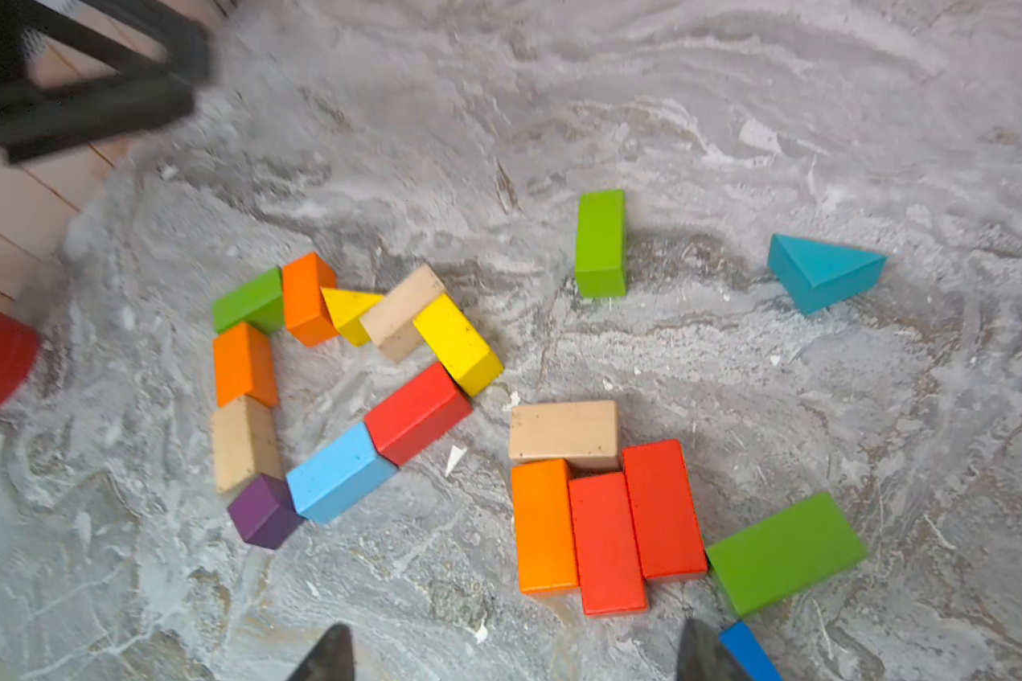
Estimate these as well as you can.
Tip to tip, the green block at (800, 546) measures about 6.2 cm.
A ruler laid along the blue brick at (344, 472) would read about 5.7 cm.
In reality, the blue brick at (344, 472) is 3.7 cm wide.
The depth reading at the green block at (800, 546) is 24.0 cm.
